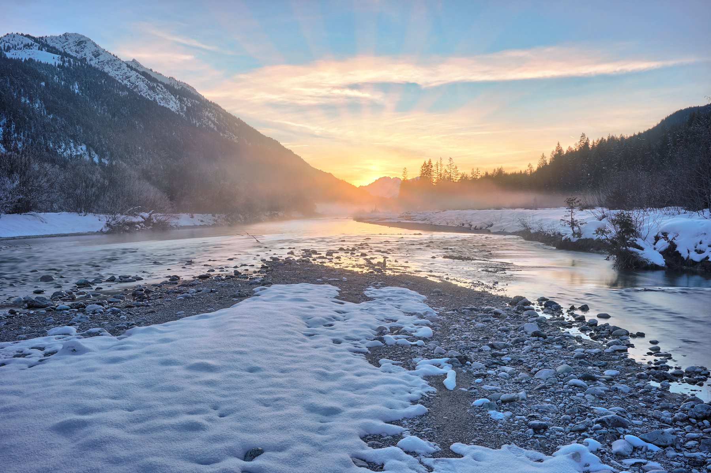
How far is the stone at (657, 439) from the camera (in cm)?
389.1
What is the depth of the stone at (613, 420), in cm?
417.2
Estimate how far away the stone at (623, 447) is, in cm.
373.2
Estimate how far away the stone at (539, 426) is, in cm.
417.2
